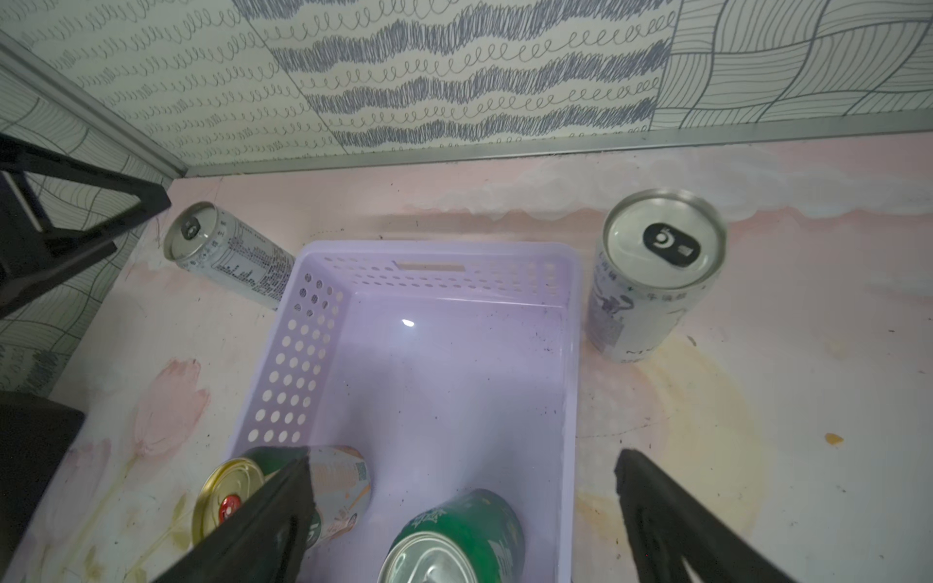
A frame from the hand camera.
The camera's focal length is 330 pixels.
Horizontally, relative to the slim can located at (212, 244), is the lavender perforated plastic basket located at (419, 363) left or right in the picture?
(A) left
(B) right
(B)
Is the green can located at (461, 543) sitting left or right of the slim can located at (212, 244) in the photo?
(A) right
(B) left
(A)
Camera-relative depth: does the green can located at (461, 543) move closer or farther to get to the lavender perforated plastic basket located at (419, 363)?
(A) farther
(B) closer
(A)
